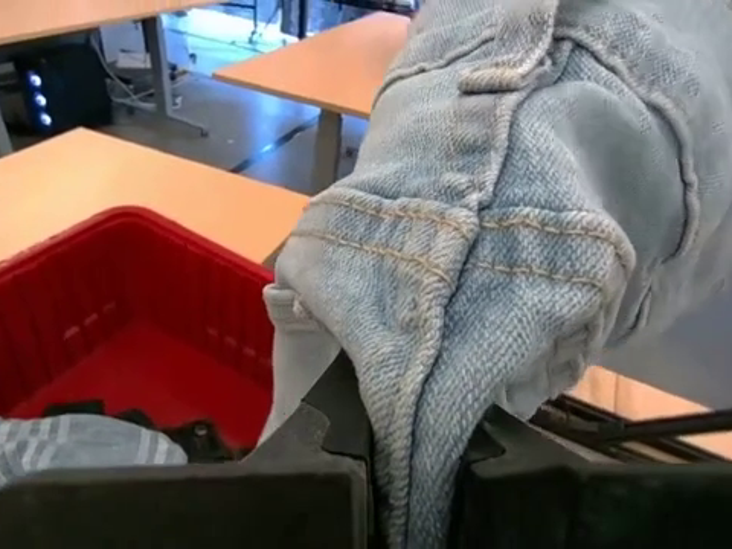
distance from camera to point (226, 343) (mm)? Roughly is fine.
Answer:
703 millimetres
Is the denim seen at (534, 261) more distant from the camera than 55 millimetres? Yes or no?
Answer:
yes
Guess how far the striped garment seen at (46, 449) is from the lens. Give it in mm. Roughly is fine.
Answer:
393 millimetres
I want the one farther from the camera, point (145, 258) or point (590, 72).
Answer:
point (145, 258)
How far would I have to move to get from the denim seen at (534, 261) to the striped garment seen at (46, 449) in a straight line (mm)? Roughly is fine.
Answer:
455 millimetres
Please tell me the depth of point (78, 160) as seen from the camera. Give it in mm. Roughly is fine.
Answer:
1100 millimetres
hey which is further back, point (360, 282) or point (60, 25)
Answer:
point (60, 25)
